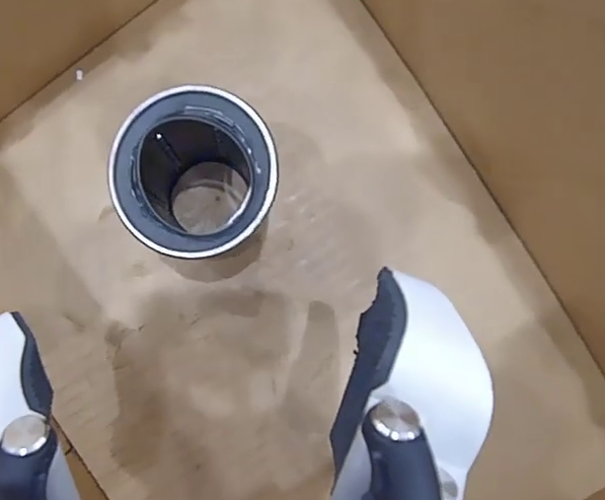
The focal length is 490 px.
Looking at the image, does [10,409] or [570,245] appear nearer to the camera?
[10,409]

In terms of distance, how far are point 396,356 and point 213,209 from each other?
0.438 feet

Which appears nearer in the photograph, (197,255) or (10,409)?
(10,409)

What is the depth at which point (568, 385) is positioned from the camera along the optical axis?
0.22 m

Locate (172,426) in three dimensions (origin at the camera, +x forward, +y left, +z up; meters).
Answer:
(0.204, 0.059, -0.079)

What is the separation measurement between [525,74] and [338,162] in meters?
0.08

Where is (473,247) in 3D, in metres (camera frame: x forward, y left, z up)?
(0.218, -0.071, 0.000)

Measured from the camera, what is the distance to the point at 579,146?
0.16m

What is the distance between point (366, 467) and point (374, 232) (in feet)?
0.47

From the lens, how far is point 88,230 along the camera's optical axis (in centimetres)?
20.5

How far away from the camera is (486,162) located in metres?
0.21

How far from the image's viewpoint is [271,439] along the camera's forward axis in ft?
0.68

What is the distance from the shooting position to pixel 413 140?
0.22 meters

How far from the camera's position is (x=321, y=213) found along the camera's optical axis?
0.703 ft

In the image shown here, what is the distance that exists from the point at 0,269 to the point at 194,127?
12.3cm

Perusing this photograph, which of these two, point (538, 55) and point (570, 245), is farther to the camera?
point (570, 245)

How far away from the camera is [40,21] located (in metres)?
0.17

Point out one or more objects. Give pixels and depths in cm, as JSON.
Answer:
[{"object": "box", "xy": [503, 93], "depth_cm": 17.5}]
